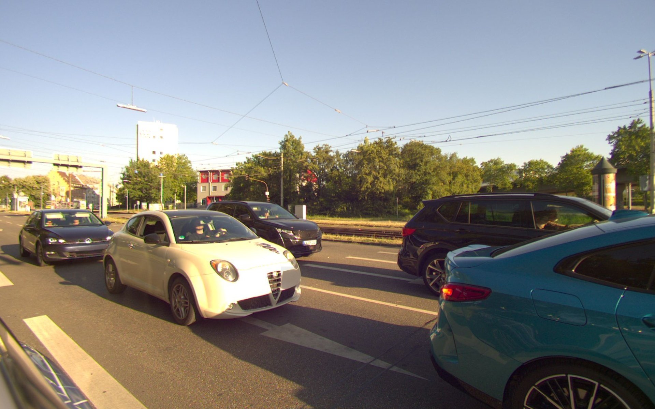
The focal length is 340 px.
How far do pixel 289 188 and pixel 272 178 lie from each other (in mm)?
4439

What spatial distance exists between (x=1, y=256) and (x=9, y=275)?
4356 mm

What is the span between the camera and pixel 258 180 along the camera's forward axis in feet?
206

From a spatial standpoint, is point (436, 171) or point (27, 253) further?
point (436, 171)

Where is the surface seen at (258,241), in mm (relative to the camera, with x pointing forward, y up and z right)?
(5079, -549, -948)

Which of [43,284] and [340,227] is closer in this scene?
[43,284]

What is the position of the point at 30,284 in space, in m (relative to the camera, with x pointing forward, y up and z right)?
(6.65, -1.53, -5.70)

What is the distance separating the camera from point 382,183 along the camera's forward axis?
46520 mm

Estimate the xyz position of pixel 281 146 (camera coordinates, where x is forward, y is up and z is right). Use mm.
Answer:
(63184, 10339, -7604)

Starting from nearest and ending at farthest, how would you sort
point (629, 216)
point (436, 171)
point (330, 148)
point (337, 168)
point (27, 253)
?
1. point (629, 216)
2. point (27, 253)
3. point (436, 171)
4. point (330, 148)
5. point (337, 168)

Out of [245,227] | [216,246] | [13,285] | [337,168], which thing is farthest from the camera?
[337,168]

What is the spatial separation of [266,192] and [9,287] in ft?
192

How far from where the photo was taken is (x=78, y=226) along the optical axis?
31.3 feet

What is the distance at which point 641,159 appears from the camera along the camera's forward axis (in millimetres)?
59635

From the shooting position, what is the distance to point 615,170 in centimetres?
2670

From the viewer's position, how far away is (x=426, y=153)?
46328mm

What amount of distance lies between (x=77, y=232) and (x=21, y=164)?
111ft

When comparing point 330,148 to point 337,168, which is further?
point 337,168

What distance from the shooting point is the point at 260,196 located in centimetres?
6467

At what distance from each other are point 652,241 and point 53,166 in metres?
44.6

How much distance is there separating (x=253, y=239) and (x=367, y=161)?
43317 millimetres

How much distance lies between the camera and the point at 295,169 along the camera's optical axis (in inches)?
2504

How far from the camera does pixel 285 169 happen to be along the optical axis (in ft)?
209
